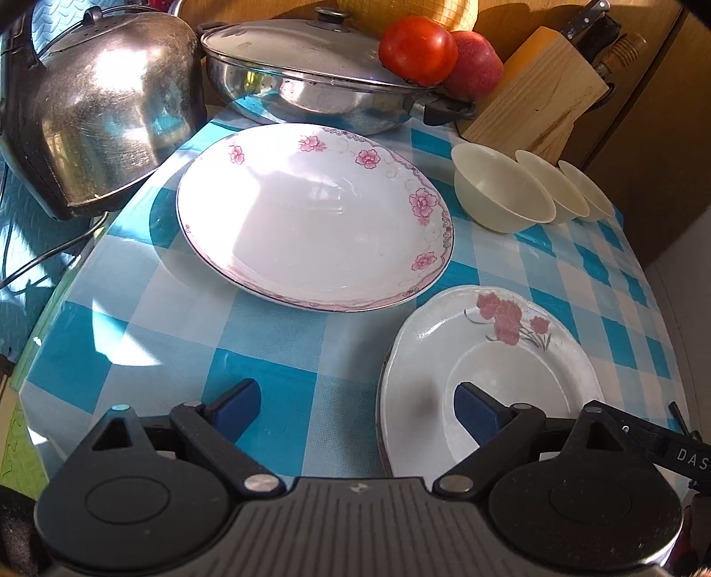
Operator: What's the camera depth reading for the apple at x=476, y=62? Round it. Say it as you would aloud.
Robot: twenty-four centimetres
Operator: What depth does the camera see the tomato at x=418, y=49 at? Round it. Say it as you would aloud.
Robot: twenty centimetres
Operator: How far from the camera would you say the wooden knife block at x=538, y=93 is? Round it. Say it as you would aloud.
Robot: thirty-two centimetres
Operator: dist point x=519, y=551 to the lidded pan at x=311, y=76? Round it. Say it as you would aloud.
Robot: twenty-nine centimetres
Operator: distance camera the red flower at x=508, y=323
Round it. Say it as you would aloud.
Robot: twenty-one centimetres
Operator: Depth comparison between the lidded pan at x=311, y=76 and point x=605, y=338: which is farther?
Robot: point x=605, y=338
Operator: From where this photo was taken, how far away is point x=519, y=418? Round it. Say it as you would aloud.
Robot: nine centimetres
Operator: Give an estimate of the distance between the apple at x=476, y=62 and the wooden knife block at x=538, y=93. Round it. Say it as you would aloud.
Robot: sixteen centimetres
